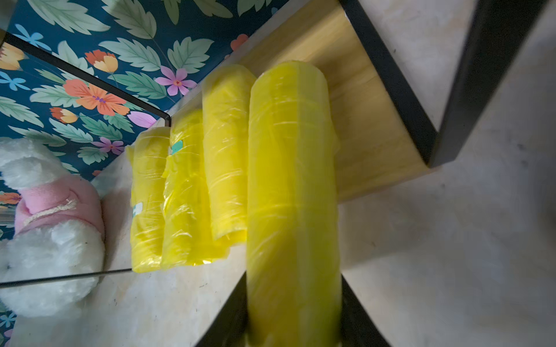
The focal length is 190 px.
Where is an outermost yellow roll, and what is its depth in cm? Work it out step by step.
Pixel: (226, 86)
Endpoints: (219, 238), (229, 65)
Apparent size = √((229 - 219)² + (238 - 65)²) = 173 px
Actual size ≈ 13.6 cm
Depth = focal length · actual size / apparent size = 190 · 13.6 / 173 = 14.9 cm
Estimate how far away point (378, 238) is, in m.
0.13
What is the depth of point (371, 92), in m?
0.14
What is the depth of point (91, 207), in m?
0.33
